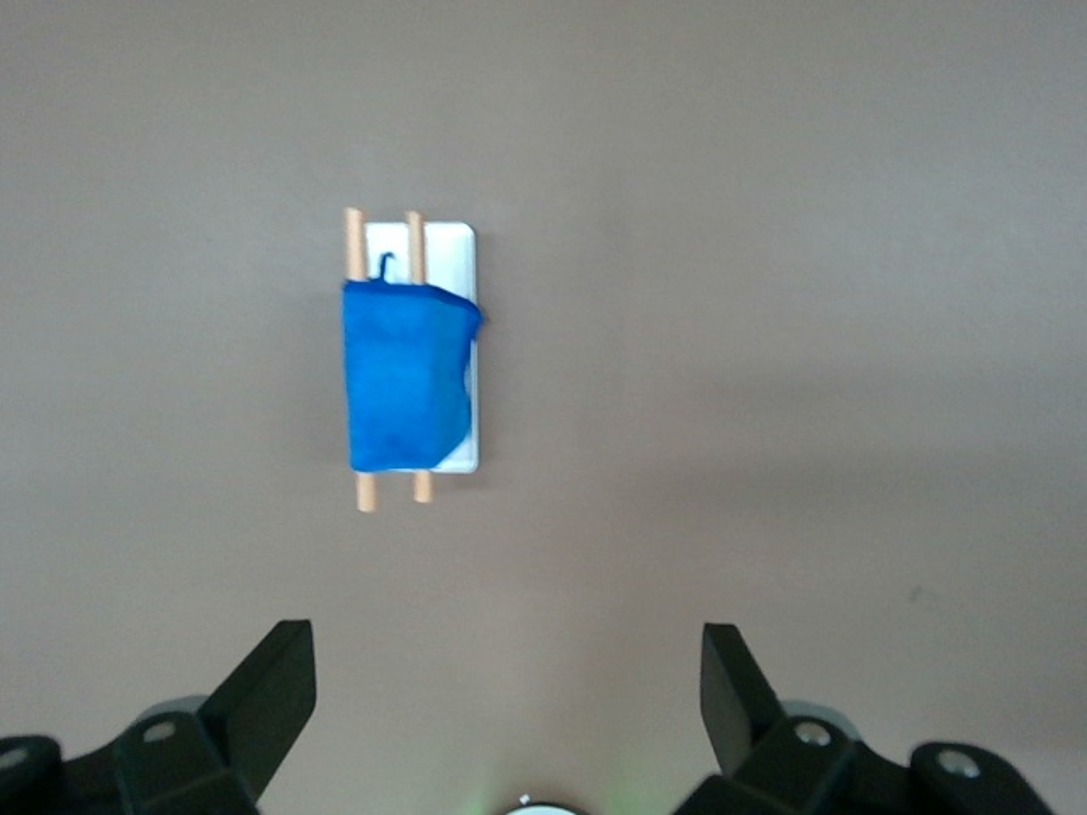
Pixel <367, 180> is 0.0 inches above the work surface.
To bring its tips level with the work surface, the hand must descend 19.4 inches.
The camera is 25.3 inches above the work surface.
